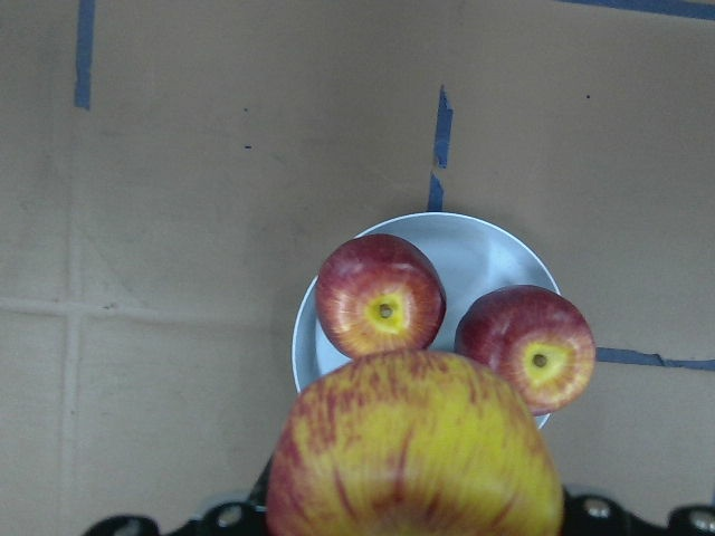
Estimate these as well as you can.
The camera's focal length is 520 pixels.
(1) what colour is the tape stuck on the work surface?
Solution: The tape is blue.
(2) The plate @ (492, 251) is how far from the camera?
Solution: 343 millimeters.
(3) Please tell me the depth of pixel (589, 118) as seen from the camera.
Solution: 345 millimeters.
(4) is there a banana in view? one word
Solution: No
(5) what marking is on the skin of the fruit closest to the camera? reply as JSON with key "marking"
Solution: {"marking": "red streaks"}
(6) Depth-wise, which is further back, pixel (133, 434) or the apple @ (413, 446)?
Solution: Pixel (133, 434).
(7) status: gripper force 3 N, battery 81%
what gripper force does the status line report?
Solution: The reported gripper force is 3 N.
